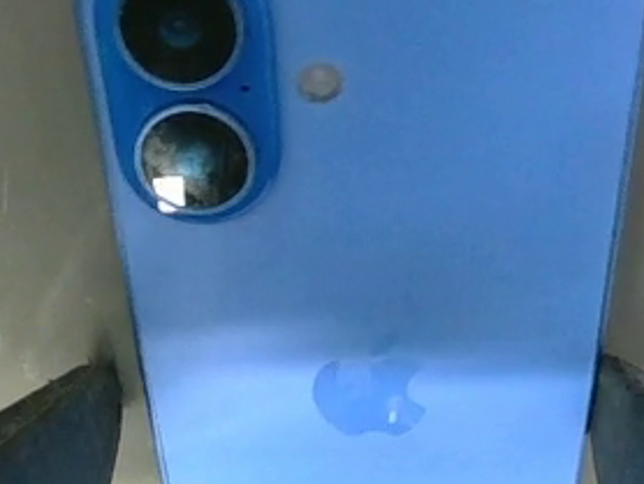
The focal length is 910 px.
Estimate the distance from the camera to the surface at (68, 54).
(a) 74 millimeters
(b) 119 millimeters
Answer: b
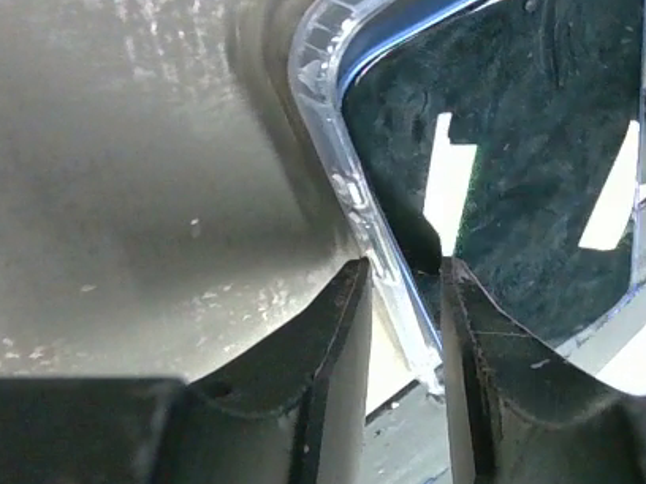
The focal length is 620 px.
Estimate the distance from the camera to the surface at (274, 253).
(a) 77 millimeters
(b) 137 millimeters
Answer: b
